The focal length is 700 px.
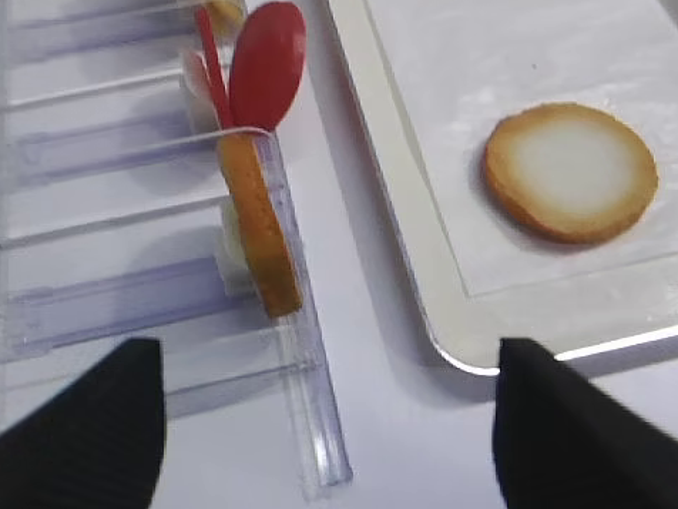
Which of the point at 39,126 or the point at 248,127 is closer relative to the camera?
the point at 248,127

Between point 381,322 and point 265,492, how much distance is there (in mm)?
107

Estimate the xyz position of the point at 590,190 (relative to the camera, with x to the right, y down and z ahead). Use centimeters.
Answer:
(14.6, -3.7, 40.7)

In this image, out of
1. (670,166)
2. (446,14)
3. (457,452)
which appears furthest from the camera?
(446,14)

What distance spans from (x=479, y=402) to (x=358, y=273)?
3.85 inches

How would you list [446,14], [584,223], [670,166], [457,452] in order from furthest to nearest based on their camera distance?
[446,14], [670,166], [584,223], [457,452]

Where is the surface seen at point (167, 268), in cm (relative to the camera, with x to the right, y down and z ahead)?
(-10.1, 0.8, 40.9)

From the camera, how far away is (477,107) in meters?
0.457

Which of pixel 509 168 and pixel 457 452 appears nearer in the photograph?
pixel 457 452

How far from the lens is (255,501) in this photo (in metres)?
0.347

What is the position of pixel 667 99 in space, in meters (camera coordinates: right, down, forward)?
(0.213, -0.101, 0.456)

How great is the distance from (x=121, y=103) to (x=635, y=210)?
333 millimetres

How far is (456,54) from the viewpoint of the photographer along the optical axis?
48.0 cm

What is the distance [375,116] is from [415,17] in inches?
3.73

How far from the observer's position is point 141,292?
40.2cm

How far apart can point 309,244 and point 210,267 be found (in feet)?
0.198

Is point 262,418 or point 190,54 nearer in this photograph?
point 262,418

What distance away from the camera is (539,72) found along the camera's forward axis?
0.470 m

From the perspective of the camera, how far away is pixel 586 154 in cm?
41.9

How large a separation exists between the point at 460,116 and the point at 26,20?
0.326 metres

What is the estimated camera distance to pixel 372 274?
405mm

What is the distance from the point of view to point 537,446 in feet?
0.331

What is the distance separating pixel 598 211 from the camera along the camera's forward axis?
400mm
